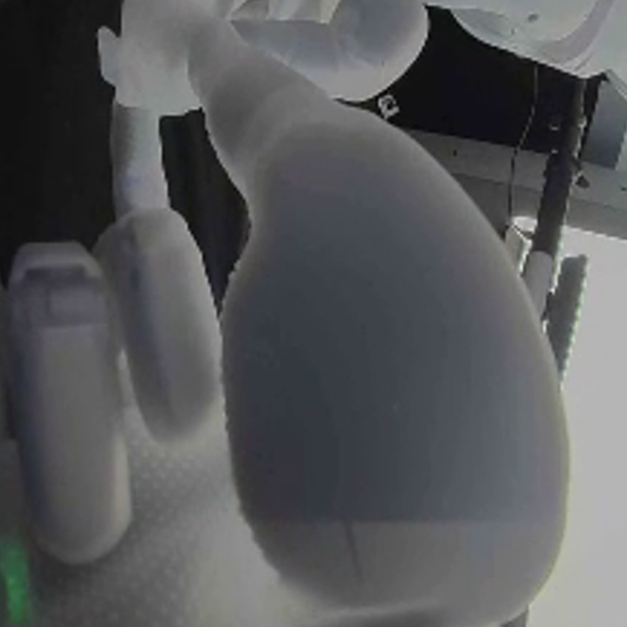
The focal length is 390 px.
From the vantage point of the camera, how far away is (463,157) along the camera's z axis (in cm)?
273.7

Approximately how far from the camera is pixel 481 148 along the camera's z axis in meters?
2.782

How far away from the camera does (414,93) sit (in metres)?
2.810

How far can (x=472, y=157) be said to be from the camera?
8.950 feet

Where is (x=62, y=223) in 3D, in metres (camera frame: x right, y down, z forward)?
(-0.464, -0.120, 0.610)

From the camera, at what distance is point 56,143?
0.550m

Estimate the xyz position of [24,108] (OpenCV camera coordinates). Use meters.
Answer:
(-0.466, -0.255, 0.470)

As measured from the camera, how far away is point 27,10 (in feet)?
1.368

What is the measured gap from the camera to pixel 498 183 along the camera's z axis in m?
2.541

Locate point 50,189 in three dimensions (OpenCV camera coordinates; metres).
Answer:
(-0.463, -0.163, 0.563)

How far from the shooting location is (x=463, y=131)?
2.851 meters

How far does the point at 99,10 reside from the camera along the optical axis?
0.550 m
